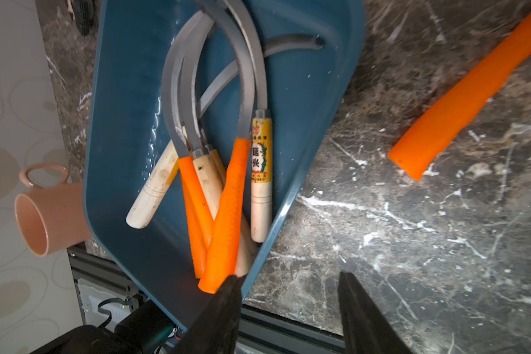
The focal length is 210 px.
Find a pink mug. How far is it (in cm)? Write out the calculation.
Pixel: (50, 212)
Edges: (43, 163), (57, 250)
Apparent span = sqrt((57 - 43)^2 + (250 - 163)^2) = 88 px
Physical span ≈ 12.5 cm
Depth = focal length * physical span / apparent span = 210 * 12.5 / 88 = 29.8 cm
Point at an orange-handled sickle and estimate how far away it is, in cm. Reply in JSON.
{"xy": [433, 131], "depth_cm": 16.4}
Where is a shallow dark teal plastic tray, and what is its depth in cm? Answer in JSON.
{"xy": [145, 10], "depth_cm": 22.3}
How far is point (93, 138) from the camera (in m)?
0.244
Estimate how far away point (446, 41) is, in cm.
16.8
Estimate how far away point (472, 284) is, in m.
0.188
